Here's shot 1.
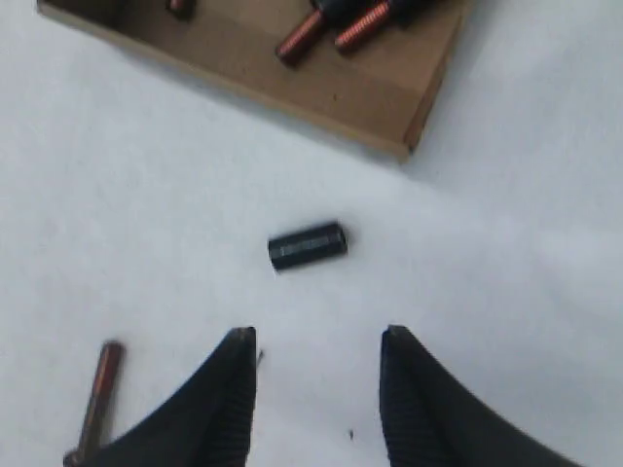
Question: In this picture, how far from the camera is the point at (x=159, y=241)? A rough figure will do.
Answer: Depth: 24 centimeters.

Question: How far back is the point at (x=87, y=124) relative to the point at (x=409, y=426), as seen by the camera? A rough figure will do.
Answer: 14 centimeters, approximately.

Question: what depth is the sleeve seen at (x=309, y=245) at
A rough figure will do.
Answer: Estimated at 22 centimeters.

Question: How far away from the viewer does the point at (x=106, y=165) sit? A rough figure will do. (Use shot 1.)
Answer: The point at (x=106, y=165) sits about 24 centimeters away.

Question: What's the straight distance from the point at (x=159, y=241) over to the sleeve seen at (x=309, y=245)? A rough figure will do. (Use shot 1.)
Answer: My estimate is 8 centimeters.

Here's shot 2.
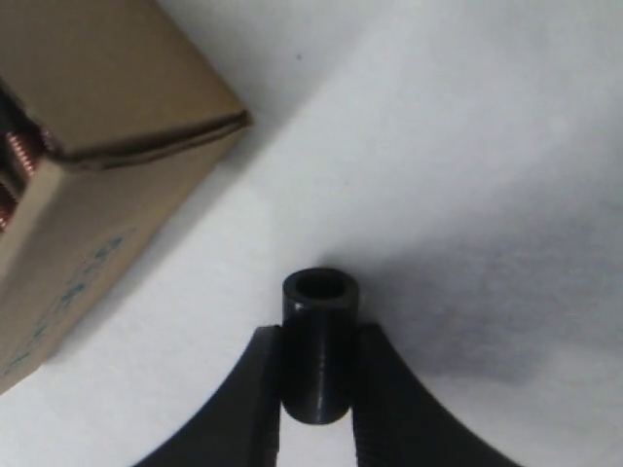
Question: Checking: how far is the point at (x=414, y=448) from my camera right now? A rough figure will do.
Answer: Close to 7 centimeters.

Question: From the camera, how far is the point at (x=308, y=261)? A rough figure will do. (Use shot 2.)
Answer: It's roughly 12 centimeters from the lens.

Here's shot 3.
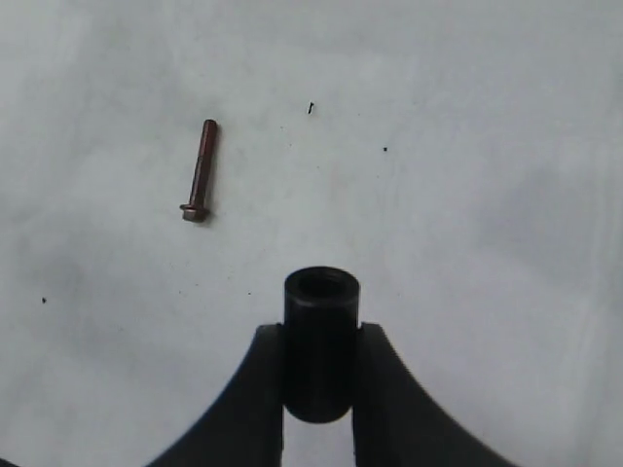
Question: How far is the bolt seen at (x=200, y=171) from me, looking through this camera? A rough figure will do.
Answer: The bolt seen at (x=200, y=171) sits about 33 centimeters away.

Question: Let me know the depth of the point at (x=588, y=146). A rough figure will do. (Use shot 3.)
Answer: Close to 28 centimeters.

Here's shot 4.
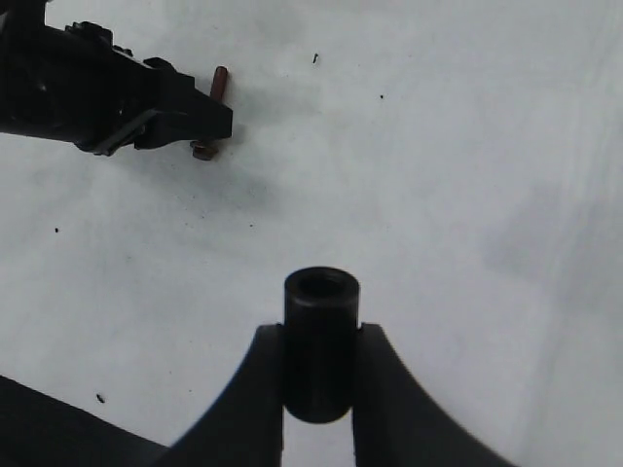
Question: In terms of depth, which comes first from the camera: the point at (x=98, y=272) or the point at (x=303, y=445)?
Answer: It's the point at (x=303, y=445).

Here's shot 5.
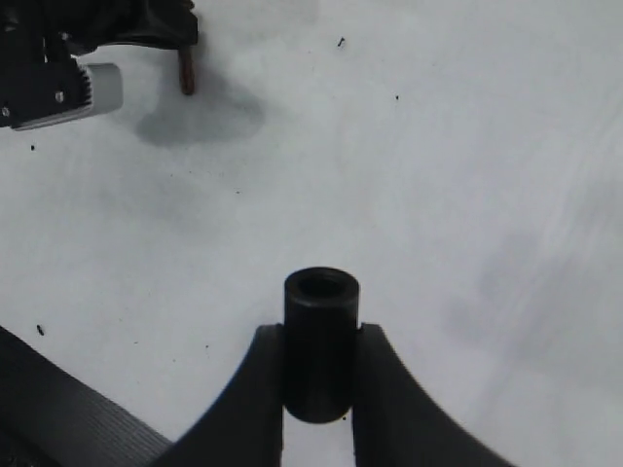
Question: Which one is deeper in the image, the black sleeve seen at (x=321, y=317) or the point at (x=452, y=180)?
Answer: Farther: the point at (x=452, y=180)

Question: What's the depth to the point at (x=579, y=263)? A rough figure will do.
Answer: It's about 30 centimeters away.

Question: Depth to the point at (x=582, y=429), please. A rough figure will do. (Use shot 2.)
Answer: 10 centimeters from the camera.

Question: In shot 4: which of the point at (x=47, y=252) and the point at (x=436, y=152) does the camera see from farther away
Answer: Probably the point at (x=47, y=252).

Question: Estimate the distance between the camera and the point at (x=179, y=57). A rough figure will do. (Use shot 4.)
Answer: 39 centimeters or so.

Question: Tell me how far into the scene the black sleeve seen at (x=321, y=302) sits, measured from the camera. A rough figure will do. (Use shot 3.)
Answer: I'd estimate 10 centimeters.

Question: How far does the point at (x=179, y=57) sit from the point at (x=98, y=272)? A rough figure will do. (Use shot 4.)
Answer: approx 18 centimeters

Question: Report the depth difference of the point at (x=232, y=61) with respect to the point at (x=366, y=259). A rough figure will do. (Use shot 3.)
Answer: Around 5 centimeters deeper.

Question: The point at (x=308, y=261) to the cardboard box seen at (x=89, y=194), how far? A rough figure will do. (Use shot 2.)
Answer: approx 6 centimeters

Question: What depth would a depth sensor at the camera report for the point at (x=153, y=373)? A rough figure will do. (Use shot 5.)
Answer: Maybe 32 centimeters.

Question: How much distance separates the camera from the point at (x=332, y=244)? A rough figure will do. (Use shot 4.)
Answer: About 33 centimeters from the camera.

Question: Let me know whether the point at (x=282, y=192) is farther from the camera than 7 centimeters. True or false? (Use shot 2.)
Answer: True

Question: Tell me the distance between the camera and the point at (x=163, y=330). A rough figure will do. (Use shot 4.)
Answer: Its depth is about 35 centimeters.

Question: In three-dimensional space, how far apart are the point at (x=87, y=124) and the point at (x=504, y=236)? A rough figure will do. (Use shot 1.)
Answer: Somewhere around 21 centimeters.

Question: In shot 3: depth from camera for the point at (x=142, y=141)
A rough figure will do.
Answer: About 36 centimeters from the camera.

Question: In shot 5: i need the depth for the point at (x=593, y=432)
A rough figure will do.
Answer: Maybe 29 centimeters.

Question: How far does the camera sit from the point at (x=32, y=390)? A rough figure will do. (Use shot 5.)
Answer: 33 centimeters or so.

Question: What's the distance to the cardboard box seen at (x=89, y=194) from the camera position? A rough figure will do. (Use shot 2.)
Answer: Estimated at 8 centimeters.

